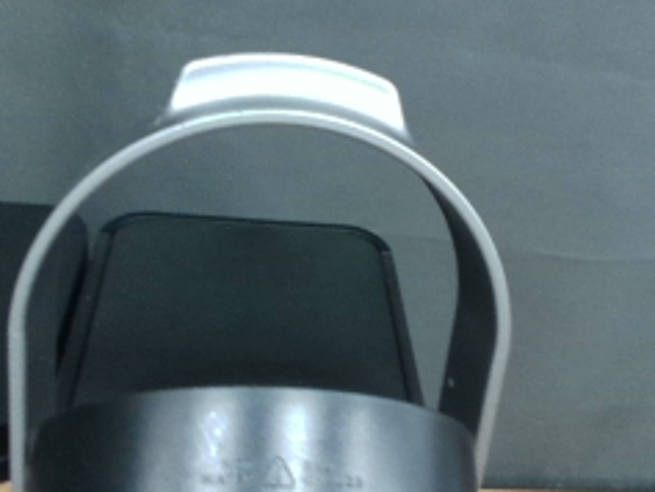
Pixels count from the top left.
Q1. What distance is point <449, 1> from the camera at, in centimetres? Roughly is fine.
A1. 48 cm.

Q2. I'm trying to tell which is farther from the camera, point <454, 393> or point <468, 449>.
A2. Point <454, 393>.

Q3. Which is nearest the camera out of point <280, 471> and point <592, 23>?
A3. Point <280, 471>.

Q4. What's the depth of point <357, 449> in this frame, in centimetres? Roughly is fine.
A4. 16 cm.

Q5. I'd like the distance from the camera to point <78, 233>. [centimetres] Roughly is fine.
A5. 33 cm.

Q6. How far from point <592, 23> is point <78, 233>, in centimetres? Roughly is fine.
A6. 33 cm.

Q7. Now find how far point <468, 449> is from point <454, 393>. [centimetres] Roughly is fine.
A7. 4 cm.

